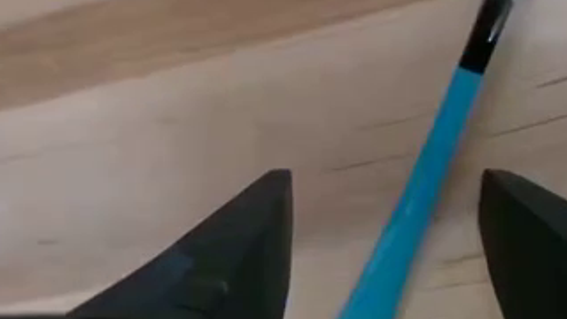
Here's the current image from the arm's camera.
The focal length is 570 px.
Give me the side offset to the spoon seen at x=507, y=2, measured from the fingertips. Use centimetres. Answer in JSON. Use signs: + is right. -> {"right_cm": 2.1}
